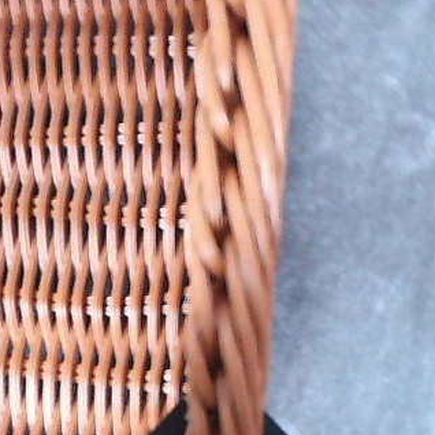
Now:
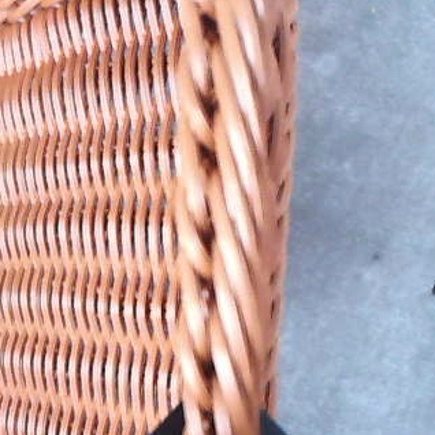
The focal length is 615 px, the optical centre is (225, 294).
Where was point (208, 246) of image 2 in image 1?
moved
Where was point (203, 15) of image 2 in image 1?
moved
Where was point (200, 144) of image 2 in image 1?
moved
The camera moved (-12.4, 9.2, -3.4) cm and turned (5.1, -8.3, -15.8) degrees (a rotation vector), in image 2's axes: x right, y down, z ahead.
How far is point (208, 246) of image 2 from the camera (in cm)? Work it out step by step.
In image 1: it moved, so can't triangulate
Estimated depth ~ 9.5 cm
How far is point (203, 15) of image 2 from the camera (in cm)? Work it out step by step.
In image 1: it moved, so can't triangulate
Estimated depth ~ 9.4 cm
